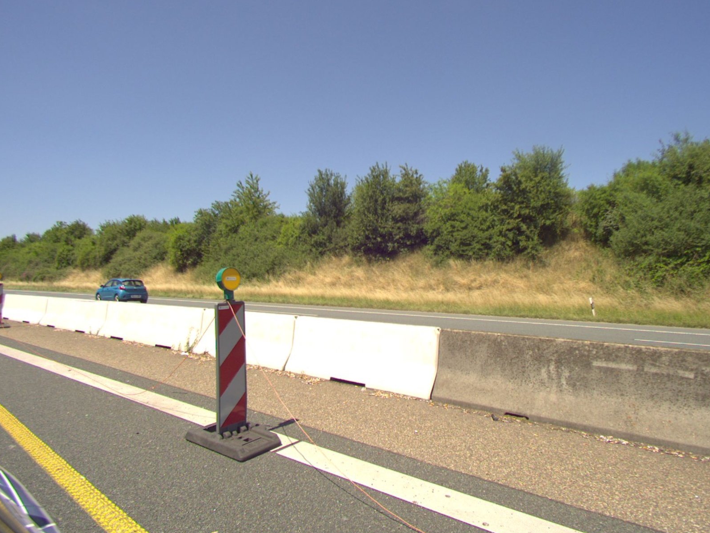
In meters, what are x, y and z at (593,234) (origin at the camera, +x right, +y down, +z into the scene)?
(14.78, -1.92, 27.29)

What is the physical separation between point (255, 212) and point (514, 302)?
31.8 metres

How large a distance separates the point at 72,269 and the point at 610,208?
75.8m

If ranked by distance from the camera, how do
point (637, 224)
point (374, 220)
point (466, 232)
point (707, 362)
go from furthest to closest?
point (374, 220)
point (466, 232)
point (637, 224)
point (707, 362)

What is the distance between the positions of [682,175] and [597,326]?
12.4 m

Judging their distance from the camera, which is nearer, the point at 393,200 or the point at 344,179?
the point at 393,200

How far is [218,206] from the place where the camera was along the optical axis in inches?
2052

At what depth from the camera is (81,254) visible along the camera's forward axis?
6839cm

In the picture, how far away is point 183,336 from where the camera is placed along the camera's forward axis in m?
8.53

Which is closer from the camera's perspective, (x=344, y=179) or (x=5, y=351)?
(x=5, y=351)

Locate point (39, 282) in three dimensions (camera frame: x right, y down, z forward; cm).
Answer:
(-5011, 249, 7185)

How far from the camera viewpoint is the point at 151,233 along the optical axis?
202ft

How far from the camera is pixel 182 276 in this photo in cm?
5060

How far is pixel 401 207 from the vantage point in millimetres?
34038

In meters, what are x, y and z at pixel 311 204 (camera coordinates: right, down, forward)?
(-4.03, -5.65, 41.77)

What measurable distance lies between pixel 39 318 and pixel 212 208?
39216 mm

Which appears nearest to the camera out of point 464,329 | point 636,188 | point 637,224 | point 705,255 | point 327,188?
point 464,329

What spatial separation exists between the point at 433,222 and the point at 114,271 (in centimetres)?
4506

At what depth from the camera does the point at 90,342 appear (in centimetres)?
969

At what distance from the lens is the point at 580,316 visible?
19362mm

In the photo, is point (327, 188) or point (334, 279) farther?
point (327, 188)

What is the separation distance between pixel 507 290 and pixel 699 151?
12.2 meters

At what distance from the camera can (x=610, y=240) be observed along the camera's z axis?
25.6m
